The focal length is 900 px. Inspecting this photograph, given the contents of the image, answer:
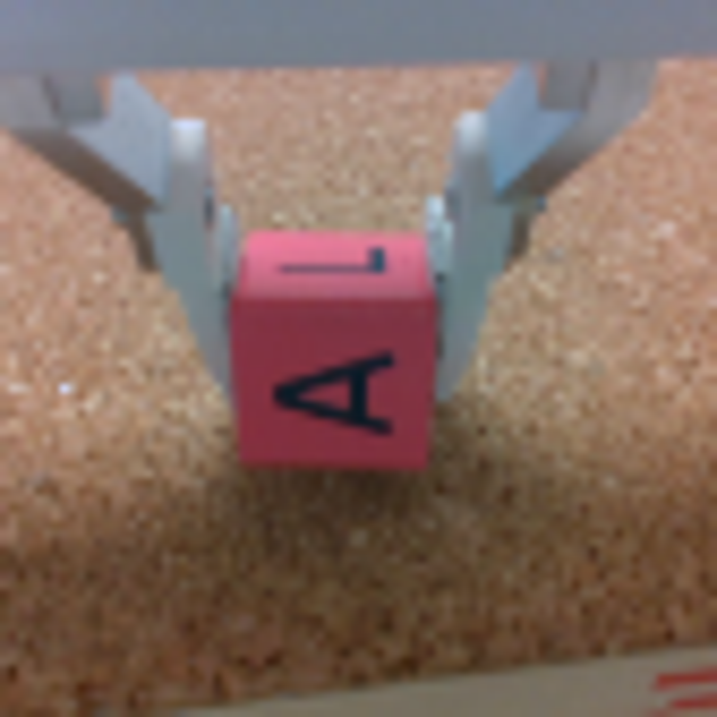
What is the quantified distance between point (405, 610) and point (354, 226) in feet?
0.405

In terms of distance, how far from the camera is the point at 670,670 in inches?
6.09

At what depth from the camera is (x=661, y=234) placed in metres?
0.242

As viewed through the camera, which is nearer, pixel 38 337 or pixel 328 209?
pixel 38 337

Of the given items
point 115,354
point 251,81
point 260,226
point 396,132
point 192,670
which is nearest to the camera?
point 192,670

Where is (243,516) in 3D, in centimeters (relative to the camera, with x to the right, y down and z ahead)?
(-2.4, 3.1, 17.6)

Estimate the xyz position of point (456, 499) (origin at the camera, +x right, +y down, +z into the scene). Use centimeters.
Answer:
(1.8, 2.8, 17.7)

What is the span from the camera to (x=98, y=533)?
175 millimetres

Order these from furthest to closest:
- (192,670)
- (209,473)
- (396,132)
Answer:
(396,132), (209,473), (192,670)

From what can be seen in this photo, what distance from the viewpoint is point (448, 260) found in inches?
6.53

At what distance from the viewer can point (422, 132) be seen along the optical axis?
29.0cm

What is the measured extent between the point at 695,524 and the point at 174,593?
9.8 cm

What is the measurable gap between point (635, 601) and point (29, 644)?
0.347ft

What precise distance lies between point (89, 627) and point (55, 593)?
1.1 cm

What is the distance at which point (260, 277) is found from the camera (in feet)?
0.555

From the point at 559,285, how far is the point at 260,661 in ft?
0.398

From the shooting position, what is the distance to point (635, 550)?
0.548 feet

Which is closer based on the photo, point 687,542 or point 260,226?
point 687,542

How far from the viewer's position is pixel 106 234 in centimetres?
25.2

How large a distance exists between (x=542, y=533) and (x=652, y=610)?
0.024 metres

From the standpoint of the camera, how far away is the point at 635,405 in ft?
0.639

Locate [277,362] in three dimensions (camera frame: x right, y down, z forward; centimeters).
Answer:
(-1.7, 0.1, 17.2)

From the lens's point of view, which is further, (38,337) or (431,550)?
(38,337)
